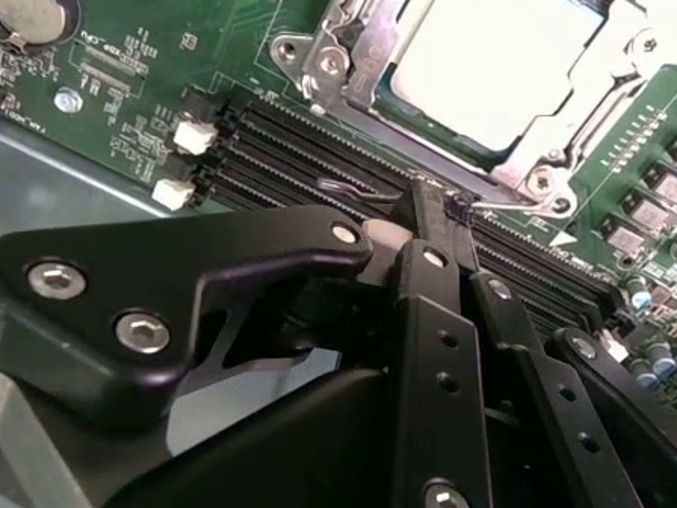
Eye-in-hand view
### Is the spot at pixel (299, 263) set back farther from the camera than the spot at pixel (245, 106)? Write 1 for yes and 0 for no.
0

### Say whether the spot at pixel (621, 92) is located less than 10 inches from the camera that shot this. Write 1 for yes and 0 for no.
1

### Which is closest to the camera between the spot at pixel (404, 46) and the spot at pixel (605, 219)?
the spot at pixel (404, 46)

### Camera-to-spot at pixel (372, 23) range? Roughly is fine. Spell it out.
six inches

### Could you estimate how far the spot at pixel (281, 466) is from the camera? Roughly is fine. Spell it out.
three inches

